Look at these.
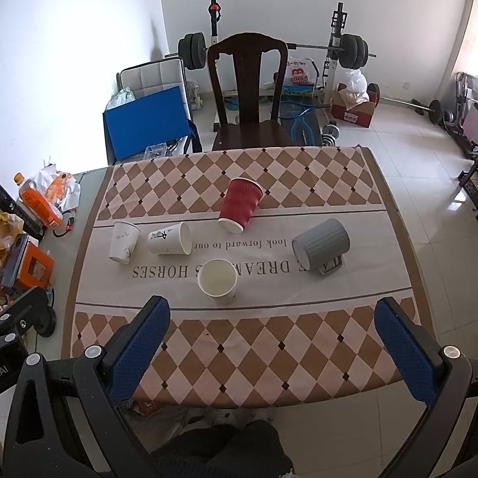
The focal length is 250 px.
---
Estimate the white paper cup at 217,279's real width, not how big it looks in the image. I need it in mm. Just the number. 78
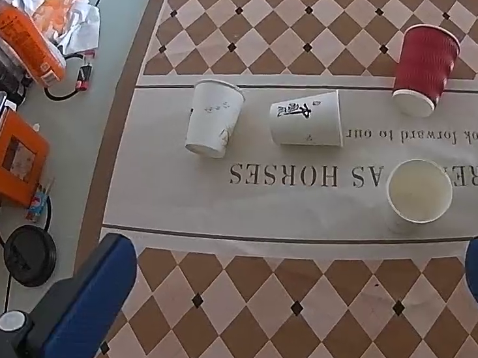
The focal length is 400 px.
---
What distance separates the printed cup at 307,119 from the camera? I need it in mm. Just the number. 500
